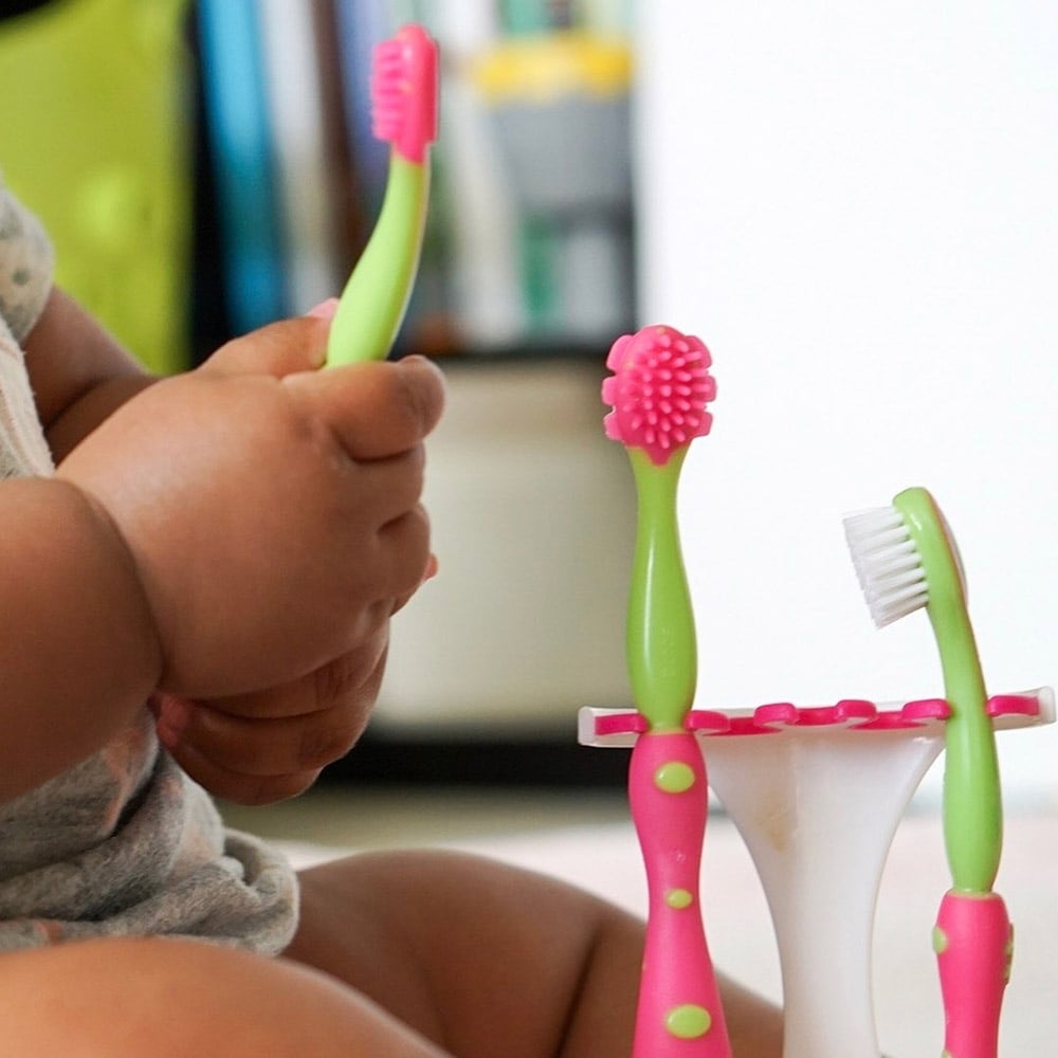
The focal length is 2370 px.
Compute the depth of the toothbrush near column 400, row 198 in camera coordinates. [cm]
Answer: 34.5 cm.
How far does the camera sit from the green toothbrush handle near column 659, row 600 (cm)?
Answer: 36.6 cm.
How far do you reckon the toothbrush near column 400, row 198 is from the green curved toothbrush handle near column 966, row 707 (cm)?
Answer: 12.2 cm.
